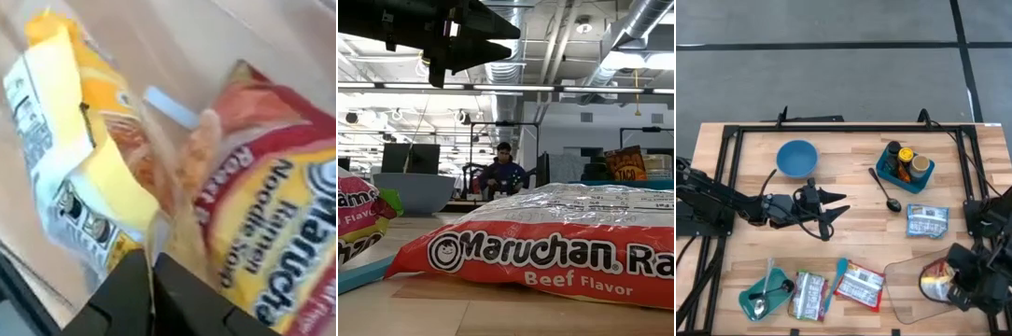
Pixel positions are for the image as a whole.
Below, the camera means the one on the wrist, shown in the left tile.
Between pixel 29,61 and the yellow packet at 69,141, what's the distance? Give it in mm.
31 millimetres.
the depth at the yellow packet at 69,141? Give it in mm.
125 millimetres.
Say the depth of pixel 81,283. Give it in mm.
290 millimetres.
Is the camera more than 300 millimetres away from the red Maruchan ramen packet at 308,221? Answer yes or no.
No.
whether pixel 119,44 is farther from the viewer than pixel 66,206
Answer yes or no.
Yes.
